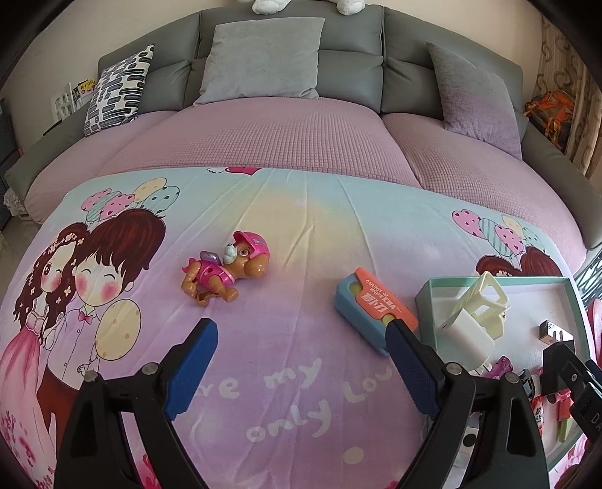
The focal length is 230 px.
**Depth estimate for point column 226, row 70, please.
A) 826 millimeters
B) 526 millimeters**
B

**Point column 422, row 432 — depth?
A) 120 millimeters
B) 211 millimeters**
A

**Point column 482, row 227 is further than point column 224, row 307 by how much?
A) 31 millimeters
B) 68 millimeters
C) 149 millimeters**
B

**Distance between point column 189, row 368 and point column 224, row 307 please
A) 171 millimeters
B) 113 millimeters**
B

